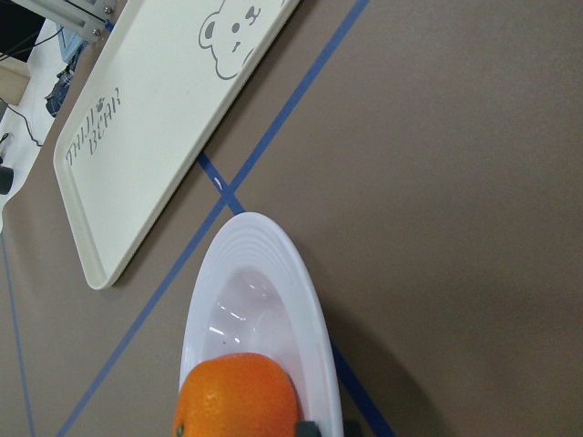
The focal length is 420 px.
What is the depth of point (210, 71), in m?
0.379
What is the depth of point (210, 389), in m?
0.191
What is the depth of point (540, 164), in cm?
19.5
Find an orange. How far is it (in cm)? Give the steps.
Position in the image: (235, 395)
Edges: (179, 394), (295, 394)
Span in the image = 295 − 179 = 116 px
Real span ≈ 5.6 cm
Depth = focal length × real span / span in the image = 420 × 5.6 / 116 = 20.3 cm
